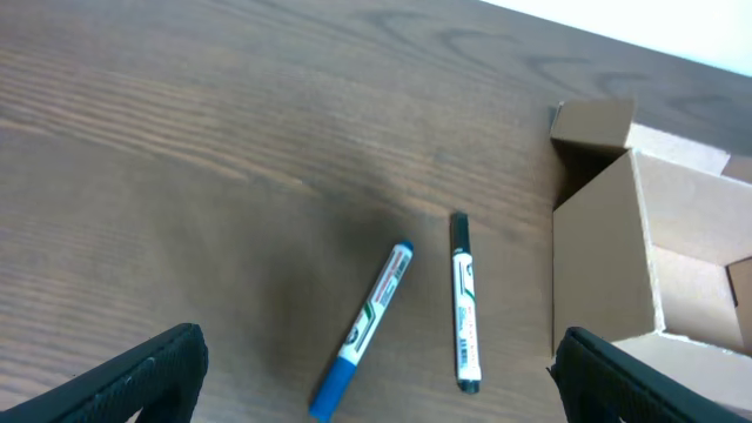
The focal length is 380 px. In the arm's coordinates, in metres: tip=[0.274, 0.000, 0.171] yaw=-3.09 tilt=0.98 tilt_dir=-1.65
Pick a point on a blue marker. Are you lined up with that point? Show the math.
Blue marker: pixel (333, 388)
Going straight down, the gripper lands at: (323, 395)
Offset right in the image ≈ 0.006 m
Offset up in the image ≈ 0.004 m
Image right, in the arm's axes = (cos(yaw), sin(yaw)) = (cos(-3.09), sin(-3.09)) = (-0.999, -0.052)
Image up, in the arm's axes = (-sin(yaw), cos(yaw)) = (0.052, -0.999)
Move = offset right · image right + offset up · image up = 0.006 · (-0.999, -0.052) + 0.004 · (0.052, -0.999) = (-0.006, -0.004) m
New position = tip + move = (0.274, 0.000) + (-0.006, -0.004) = (0.268, -0.004) m
Distance to move = √((-0.006)² + (-0.004)²) = 0.007 m
Lined up (within 0.02 m)? 0.007 < 0.02, so yes
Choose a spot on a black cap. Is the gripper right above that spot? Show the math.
Black cap: pixel (461, 233)
Going straight down, the gripper lands at: (323, 395)
Offset right in the image ≈ 0.104 m
Offset up in the image ≈ 0.124 m
Image right, in the arm's axes = (cos(yaw), sin(yaw)) = (cos(-3.09), sin(-3.09)) = (-0.999, -0.052)
Image up, in the arm's axes = (-sin(yaw), cos(yaw)) = (0.052, -0.999)
Move = offset right · image right + offset up · image up = 0.104 · (-0.999, -0.052) + 0.124 · (0.052, -0.999) = (-0.097, -0.129) m
New position = tip + move = (0.274, 0.000) + (-0.097, -0.129) = (0.177, -0.129) m
Distance to move = √((-0.097)² + (-0.129)²) = 0.161 m
Lined up (within 0.02 m)? 0.161 ≥ 0.02, so no
